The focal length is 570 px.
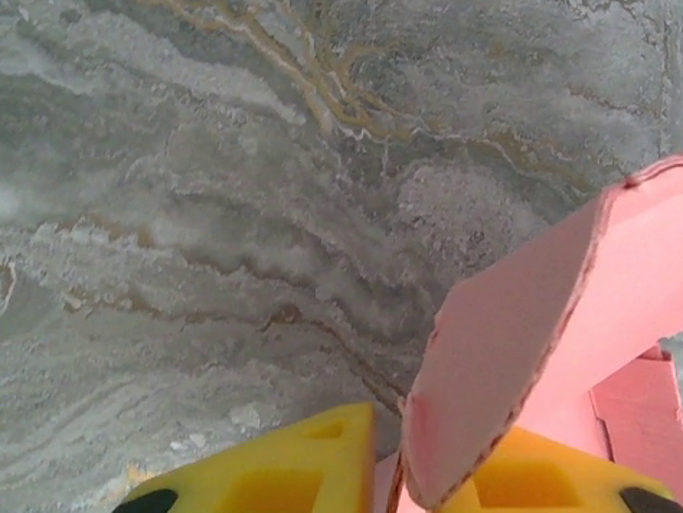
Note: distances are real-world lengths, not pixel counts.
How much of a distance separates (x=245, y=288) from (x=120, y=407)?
49mm

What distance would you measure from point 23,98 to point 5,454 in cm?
9.4

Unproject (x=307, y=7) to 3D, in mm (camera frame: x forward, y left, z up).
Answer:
(191, 12, 86)

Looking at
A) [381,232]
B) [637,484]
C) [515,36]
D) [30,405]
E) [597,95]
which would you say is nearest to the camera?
[637,484]

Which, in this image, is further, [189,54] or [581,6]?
[581,6]

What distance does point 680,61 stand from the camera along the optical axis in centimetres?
29.3

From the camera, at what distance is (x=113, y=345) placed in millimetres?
167

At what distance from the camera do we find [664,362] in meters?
0.221

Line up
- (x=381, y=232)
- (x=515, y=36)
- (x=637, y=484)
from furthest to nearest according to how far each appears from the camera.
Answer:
(x=515, y=36) → (x=381, y=232) → (x=637, y=484)

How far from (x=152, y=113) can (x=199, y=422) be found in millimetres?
94

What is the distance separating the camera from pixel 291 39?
0.189 metres

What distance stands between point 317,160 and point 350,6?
0.058m

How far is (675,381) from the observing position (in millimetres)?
221

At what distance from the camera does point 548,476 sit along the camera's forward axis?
0.227ft

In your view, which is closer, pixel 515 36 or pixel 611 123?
pixel 515 36

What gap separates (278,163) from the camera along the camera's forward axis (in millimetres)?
188

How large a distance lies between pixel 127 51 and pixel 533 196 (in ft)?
0.554

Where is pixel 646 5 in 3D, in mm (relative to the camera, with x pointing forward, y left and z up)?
(278, -161, 133)

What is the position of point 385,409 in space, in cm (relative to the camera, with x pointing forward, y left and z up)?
(20.9, -1.6, -5.6)

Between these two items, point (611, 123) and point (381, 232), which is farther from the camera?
point (611, 123)

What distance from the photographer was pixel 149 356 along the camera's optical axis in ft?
0.564

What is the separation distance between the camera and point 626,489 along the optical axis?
6.2 centimetres

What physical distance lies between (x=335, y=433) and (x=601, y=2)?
0.268 meters
